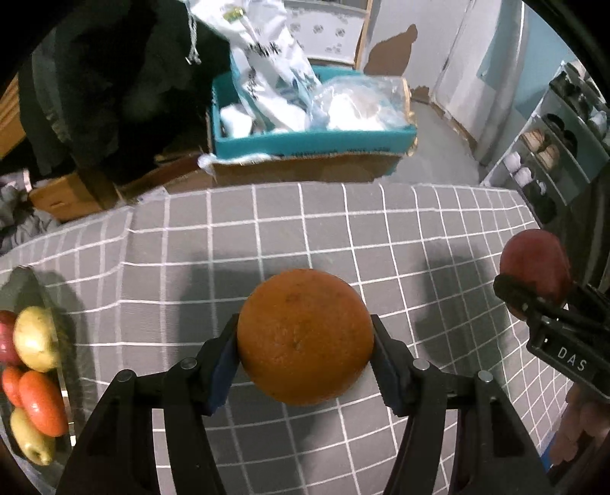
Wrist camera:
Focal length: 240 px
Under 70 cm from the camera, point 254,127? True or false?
true

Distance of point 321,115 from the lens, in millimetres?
343

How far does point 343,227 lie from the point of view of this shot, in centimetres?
21.1

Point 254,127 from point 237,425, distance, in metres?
0.417

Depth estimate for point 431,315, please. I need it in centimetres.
19.8

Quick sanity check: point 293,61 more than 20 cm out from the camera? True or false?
true

